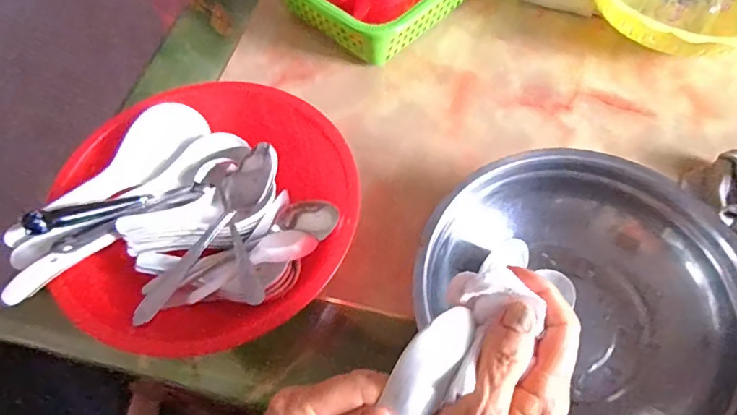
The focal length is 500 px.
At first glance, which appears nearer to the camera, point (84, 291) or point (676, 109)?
point (84, 291)

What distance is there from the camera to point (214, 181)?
45.6cm

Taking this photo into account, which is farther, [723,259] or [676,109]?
[676,109]

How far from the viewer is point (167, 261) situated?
1.377ft

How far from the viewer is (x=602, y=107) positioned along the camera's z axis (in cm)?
55.7

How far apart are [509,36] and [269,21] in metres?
0.301

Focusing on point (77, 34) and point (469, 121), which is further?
point (77, 34)

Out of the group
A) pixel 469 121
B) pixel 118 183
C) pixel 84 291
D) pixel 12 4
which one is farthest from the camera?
pixel 12 4

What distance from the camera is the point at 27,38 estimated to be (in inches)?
55.35

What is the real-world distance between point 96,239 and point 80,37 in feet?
4.495

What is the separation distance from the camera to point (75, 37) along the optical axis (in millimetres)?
1476

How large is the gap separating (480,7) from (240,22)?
30.6 cm

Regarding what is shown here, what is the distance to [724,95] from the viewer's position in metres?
0.563

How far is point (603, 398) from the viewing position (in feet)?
1.312

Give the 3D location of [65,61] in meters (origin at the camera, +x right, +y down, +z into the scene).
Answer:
(-0.877, -0.423, 1.454)

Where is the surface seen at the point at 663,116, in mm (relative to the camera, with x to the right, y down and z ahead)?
(324, -100, 553)

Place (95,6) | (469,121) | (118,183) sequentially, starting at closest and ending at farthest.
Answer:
1. (118,183)
2. (469,121)
3. (95,6)

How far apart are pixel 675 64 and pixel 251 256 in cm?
53.3

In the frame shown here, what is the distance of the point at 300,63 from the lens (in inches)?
23.77

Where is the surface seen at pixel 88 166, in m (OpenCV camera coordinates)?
(-0.245, -0.036, 0.441)

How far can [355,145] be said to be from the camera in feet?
1.737

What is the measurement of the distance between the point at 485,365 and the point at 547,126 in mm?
372

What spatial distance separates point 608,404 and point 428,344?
237 mm
